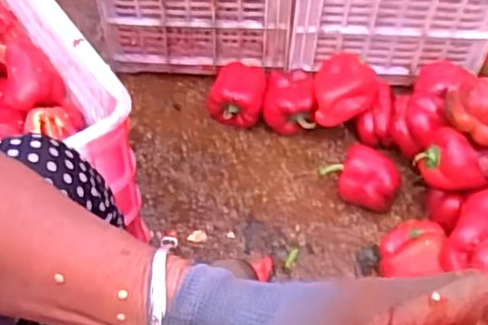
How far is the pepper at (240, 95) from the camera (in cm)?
101.8
